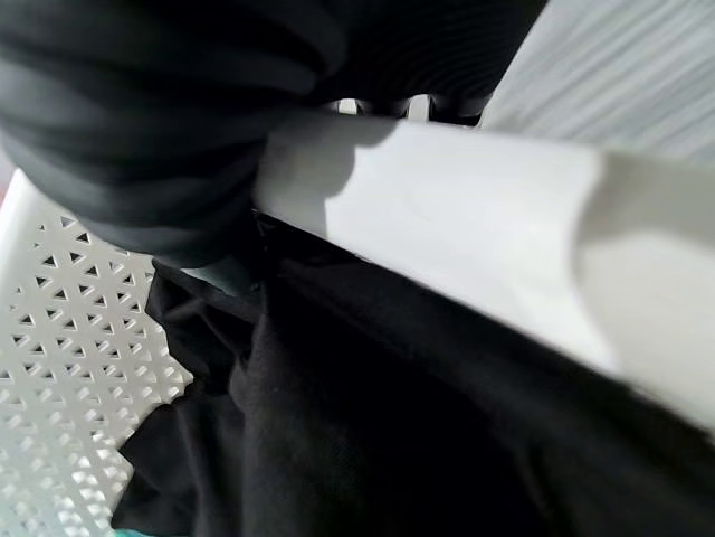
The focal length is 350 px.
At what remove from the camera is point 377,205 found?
0.072 meters

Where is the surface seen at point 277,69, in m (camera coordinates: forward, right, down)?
(0.052, -0.009, -0.031)

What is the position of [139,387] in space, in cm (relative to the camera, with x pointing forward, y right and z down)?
(20.0, -11.3, 5.8)

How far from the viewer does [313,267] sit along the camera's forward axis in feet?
0.315

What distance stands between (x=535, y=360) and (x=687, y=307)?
0.093 feet

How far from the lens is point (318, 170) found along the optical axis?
7.8 centimetres

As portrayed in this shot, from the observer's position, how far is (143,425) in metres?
0.209

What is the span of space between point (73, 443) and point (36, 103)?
8.29 inches

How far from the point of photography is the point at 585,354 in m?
0.060

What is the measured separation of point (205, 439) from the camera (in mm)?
178

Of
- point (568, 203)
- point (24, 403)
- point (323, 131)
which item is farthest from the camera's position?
point (24, 403)

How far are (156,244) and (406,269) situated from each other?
0.170ft

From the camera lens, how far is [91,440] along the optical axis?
0.196 metres

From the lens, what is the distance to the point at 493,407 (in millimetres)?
77

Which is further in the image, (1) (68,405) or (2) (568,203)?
(1) (68,405)

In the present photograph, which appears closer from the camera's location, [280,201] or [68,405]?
[280,201]

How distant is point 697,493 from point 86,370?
0.741 ft

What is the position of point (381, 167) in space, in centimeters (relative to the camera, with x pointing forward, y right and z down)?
(7.2, 0.8, -2.4)

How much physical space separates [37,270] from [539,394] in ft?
0.622

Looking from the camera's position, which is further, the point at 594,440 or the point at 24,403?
the point at 24,403

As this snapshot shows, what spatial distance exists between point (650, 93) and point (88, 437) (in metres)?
0.340

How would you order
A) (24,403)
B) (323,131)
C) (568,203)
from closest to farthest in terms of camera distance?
(568,203) → (323,131) → (24,403)

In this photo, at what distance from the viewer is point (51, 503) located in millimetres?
197
